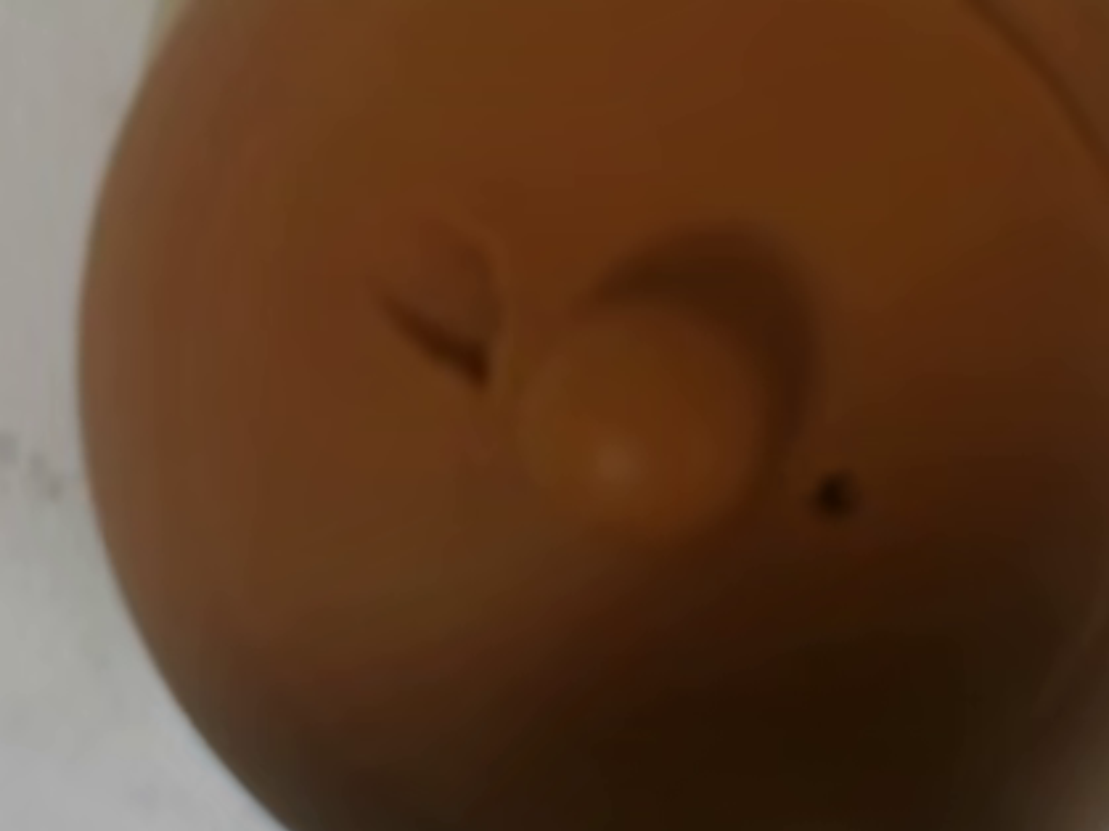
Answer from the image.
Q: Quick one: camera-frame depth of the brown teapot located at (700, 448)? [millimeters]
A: About 88mm.
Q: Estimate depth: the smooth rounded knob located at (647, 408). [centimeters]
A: About 9cm.
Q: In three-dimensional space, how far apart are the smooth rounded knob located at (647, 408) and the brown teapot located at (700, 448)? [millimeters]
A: About 4mm.
